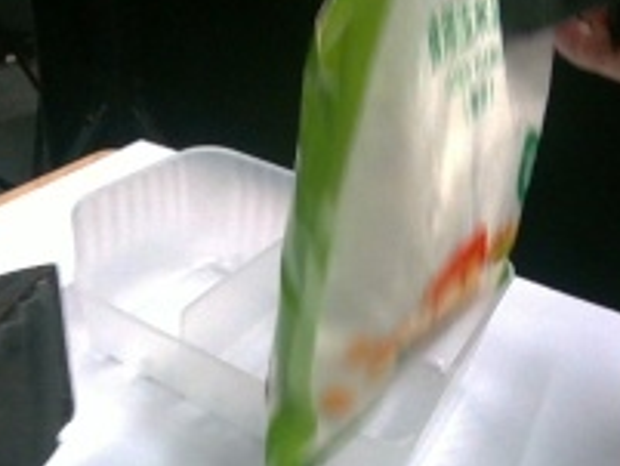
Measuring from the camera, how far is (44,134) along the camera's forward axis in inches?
67.75

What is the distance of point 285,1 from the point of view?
118.2 cm

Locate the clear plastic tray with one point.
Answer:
(177, 266)

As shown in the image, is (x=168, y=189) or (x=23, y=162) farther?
(x=23, y=162)

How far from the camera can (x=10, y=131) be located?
214.0 centimetres

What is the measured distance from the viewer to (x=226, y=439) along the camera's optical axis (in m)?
0.368

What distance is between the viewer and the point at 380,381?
0.575 feet

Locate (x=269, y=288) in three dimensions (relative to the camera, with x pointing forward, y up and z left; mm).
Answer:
(434, -36, 26)

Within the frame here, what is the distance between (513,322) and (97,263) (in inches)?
11.67

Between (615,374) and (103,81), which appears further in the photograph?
(103,81)

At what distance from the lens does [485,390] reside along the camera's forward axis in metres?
0.427

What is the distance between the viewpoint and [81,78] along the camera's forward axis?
1.655m

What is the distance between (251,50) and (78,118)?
0.636m

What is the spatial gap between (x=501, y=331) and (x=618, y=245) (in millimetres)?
296

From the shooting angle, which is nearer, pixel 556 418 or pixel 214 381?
pixel 214 381

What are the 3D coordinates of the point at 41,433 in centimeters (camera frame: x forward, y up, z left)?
(8.1, -2.5, 3.3)

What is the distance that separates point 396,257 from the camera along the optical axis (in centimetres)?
15.9

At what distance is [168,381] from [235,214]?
144 millimetres
